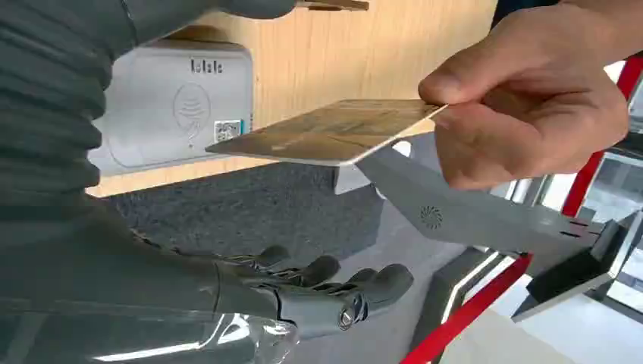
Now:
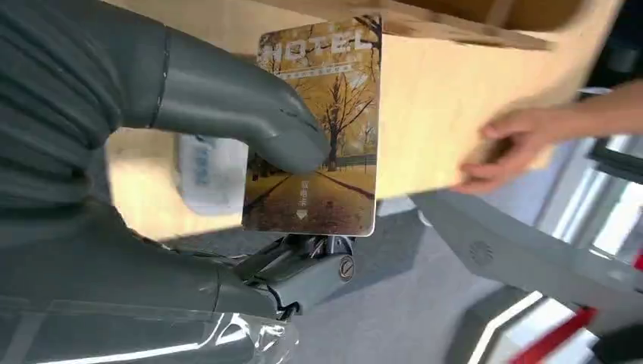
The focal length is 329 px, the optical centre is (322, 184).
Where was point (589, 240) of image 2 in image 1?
[537, 198]
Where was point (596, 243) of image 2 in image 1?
[543, 202]
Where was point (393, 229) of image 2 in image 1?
[354, 205]
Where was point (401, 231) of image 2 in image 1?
[361, 207]
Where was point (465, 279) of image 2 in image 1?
[428, 247]
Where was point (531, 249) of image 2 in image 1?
[474, 208]
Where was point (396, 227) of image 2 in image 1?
[357, 203]
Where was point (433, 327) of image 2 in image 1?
[403, 295]
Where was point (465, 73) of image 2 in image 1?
[360, 35]
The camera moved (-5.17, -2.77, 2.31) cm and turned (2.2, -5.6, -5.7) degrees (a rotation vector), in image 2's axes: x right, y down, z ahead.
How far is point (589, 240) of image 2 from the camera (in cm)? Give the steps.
Same point in image 1: (537, 198)
Lens distortion: small
With the camera's turn undone = (537, 198) rotated by (-2.2, 5.6, 5.7) degrees = (584, 237)
Parallax in x = 584 − 589 = -5 px, too small to triangulate
Depth by eye ≈ 351.0 cm
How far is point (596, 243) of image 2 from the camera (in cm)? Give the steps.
Same point in image 1: (543, 202)
Lens distortion: small
With the camera's turn undone = (543, 202) rotated by (-2.2, 5.6, 5.7) degrees = (590, 242)
Parallax in x = 590 − 596 = -6 px, too small to triangulate
Depth by eye ≈ 351.7 cm
